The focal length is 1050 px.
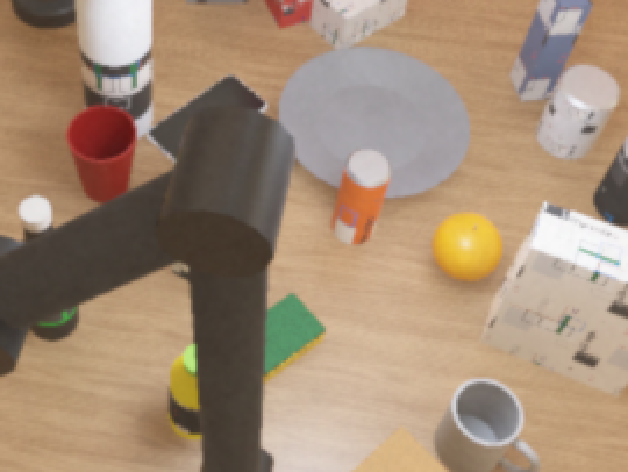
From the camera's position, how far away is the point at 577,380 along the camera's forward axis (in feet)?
4.076

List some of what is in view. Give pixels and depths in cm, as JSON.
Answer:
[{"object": "plate", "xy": [375, 115], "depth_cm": 140.7}, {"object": "bottle", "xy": [115, 33], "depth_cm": 116.0}, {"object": "sponge", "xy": [289, 333], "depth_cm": 119.4}]

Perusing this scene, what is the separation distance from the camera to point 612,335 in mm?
1148

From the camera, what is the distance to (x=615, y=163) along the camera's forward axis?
4.279ft

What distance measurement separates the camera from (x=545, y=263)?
3.575ft

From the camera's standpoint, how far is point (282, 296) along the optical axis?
4.108 ft

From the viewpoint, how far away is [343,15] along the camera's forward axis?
1407 millimetres

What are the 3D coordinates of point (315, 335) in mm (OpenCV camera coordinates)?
(-1, 110, 1197)

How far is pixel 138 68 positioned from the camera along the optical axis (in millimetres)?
1231

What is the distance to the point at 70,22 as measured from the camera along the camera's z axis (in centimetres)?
142.7
